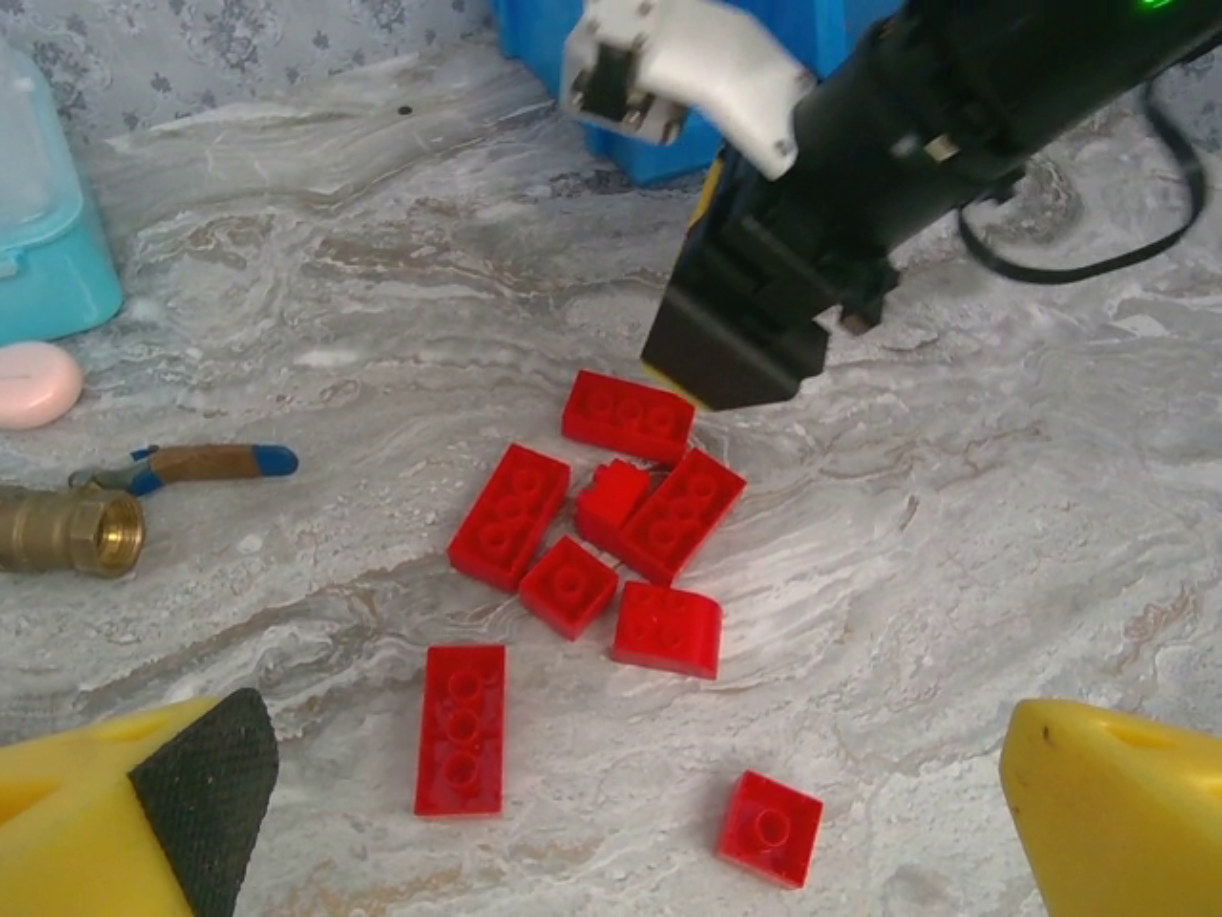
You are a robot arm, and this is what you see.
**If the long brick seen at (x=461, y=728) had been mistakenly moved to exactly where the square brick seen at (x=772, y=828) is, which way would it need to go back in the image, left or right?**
Left.

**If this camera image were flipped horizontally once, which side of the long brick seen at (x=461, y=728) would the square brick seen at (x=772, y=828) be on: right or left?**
Left.

